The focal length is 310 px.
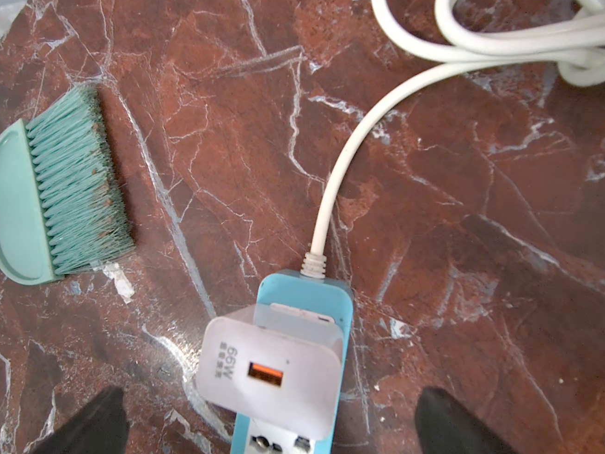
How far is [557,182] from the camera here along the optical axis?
0.177 meters

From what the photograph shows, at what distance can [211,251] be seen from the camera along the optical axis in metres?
0.199

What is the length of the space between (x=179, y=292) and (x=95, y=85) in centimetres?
16.1

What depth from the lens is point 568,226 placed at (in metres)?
0.175

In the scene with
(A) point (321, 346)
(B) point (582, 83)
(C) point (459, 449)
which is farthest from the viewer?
(B) point (582, 83)

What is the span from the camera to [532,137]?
0.180 m

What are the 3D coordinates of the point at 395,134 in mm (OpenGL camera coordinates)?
(53, 51, -189)

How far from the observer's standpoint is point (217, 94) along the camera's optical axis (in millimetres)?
206

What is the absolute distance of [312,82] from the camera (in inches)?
7.80

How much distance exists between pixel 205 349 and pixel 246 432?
72 mm

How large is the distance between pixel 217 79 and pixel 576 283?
0.762 feet

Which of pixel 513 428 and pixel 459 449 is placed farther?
pixel 513 428

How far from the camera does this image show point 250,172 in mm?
199

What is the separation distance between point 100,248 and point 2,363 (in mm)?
125

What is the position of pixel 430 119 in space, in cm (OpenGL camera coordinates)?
(7.3, 5.8, -18.7)

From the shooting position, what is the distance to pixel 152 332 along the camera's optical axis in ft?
0.657

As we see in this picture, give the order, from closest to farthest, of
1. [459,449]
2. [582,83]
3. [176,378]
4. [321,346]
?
[459,449] < [321,346] < [582,83] < [176,378]

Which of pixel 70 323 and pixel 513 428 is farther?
pixel 70 323

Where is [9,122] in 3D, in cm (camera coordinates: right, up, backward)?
(-24.0, 8.0, -23.0)

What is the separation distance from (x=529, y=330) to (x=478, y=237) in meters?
0.049

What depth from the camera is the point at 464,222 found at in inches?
7.12

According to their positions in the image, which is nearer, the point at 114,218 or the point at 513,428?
the point at 513,428

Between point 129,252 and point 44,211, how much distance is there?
0.240ft
